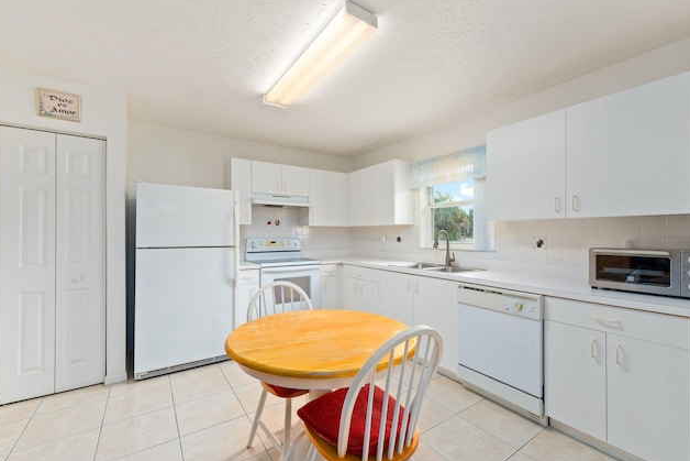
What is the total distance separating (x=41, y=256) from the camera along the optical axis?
2.31 metres

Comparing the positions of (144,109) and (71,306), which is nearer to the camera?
(71,306)

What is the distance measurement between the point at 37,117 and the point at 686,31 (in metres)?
4.30

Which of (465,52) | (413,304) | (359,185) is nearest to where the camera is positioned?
(465,52)

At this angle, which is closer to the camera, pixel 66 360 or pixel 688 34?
pixel 688 34

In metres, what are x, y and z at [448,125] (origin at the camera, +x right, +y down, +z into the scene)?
(1.12, -1.12, 3.28)

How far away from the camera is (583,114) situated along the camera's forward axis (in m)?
1.97

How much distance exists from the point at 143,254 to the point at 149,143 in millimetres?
1377

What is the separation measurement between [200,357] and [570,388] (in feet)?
9.42

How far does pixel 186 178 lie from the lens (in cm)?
347

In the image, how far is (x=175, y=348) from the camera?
2.70 m

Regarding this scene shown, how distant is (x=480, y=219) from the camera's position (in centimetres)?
300

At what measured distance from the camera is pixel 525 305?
2008 mm

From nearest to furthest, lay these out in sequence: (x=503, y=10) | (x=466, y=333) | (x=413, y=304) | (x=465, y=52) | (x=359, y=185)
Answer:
(x=503, y=10), (x=465, y=52), (x=466, y=333), (x=413, y=304), (x=359, y=185)

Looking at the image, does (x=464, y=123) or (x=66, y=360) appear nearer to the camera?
(x=66, y=360)

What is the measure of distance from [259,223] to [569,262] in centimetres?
324

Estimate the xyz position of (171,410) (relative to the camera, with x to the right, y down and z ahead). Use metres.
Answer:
(-1.22, 1.27, 2.13)

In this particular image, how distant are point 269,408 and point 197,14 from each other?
8.18 feet

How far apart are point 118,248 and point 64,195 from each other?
544 millimetres

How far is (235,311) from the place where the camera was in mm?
2980

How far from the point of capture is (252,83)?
2.37m

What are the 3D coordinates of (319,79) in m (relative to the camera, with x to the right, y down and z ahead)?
(-0.18, -1.08, 2.18)

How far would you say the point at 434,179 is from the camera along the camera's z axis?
11.1ft
